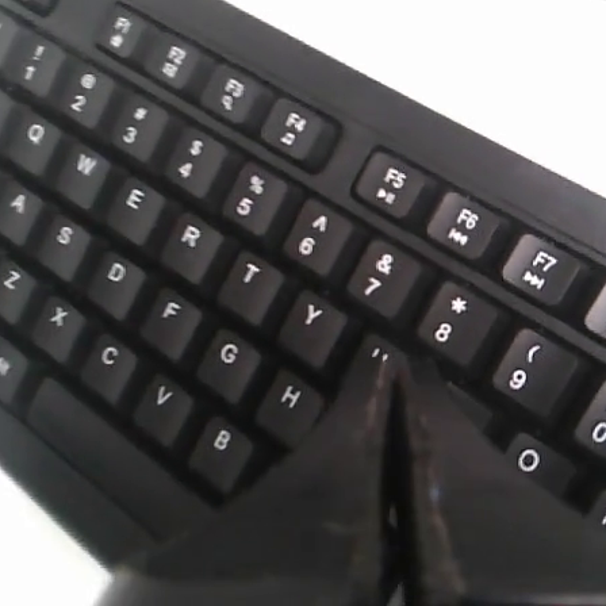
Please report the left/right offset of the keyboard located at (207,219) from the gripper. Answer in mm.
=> 46 mm to the left, approximately.
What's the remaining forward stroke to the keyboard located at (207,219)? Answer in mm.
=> About 61 mm, forward only.
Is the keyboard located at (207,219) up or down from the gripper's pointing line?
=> You'd move up.
